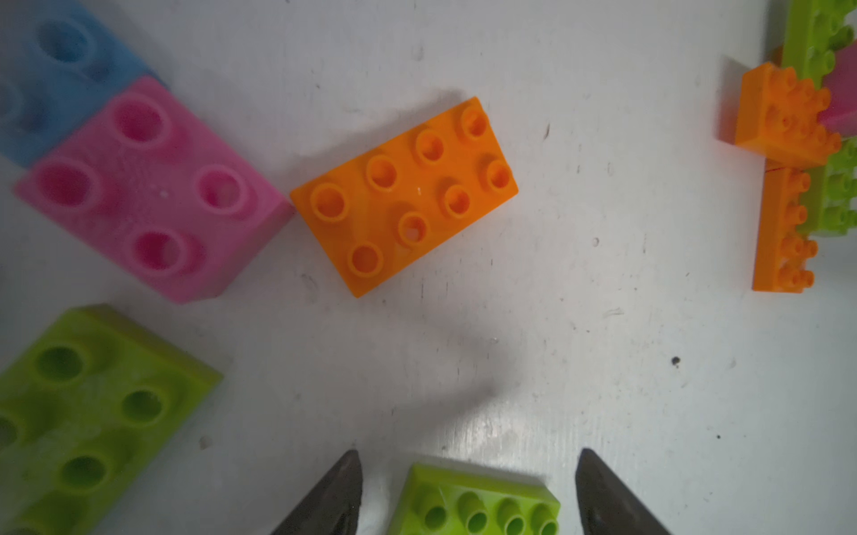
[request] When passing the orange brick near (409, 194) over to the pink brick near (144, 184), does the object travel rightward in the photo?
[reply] no
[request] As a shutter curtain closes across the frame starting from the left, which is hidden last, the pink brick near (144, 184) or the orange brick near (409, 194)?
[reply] the orange brick
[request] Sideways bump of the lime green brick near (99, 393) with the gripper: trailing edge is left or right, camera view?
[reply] right
